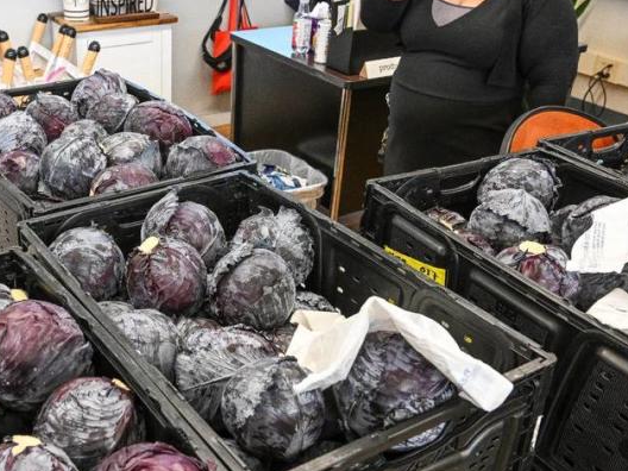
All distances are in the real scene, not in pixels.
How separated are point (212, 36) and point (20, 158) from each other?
3518mm

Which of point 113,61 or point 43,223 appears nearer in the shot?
point 43,223

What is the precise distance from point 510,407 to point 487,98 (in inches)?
52.7

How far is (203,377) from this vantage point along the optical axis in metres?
0.91

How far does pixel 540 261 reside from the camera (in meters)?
1.23

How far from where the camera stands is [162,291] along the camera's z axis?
1.04m

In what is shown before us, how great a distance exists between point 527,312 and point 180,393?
539 mm

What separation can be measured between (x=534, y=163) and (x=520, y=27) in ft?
1.98

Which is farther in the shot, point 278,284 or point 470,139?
point 470,139

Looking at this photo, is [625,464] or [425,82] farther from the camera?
[425,82]

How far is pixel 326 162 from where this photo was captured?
3404 millimetres

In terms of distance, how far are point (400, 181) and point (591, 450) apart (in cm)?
55

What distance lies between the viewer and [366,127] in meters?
3.34

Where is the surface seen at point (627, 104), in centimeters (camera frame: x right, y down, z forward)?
(208, -89, 536)

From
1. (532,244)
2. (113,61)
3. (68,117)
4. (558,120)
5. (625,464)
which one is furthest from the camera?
(113,61)

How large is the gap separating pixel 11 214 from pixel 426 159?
1.29 m

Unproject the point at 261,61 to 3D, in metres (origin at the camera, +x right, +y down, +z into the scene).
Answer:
(-0.25, -0.81, 3.48)

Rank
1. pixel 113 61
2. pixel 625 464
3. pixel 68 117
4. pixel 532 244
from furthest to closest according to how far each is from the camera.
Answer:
1. pixel 113 61
2. pixel 68 117
3. pixel 532 244
4. pixel 625 464

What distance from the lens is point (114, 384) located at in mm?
806

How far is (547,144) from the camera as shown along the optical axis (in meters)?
1.62

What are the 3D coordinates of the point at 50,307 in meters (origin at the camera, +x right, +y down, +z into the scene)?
(-0.32, 0.09, 0.88)

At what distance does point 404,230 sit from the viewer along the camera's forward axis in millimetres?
1336

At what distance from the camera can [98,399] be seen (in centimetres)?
78
